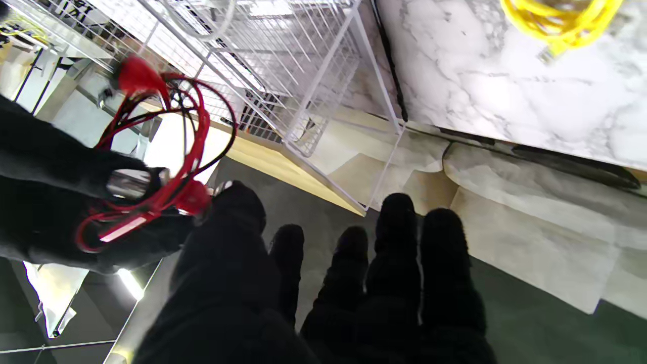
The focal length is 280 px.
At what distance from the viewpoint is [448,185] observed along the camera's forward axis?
27.62 inches

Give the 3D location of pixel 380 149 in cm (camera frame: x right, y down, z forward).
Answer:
(18.6, -12.9, 81.9)

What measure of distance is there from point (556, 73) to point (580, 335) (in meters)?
0.51

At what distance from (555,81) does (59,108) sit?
2.81 metres

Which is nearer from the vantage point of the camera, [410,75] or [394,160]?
[410,75]

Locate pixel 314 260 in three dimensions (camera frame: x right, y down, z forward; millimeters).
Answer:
(-8, 185, 767)

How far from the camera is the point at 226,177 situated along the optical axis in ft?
3.40

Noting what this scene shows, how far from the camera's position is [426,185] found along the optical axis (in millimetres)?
722

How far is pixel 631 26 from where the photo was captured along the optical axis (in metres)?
0.19

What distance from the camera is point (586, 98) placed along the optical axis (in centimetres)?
26.6

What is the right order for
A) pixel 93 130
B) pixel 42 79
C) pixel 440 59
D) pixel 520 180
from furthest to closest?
pixel 42 79, pixel 93 130, pixel 520 180, pixel 440 59

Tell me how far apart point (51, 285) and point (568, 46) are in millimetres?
1837

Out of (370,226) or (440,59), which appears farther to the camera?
(370,226)

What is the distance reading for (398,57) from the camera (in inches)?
13.42

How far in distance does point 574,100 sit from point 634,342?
501mm

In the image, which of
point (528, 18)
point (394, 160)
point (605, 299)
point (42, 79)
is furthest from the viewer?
point (42, 79)

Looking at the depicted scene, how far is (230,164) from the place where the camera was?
1.06 meters

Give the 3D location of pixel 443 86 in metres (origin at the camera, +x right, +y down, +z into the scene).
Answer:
(0.160, -0.136, 0.352)

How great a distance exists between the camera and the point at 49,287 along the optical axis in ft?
4.11

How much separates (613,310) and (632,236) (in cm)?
15.0

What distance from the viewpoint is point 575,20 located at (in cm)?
18.5

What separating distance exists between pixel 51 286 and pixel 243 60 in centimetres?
146.2
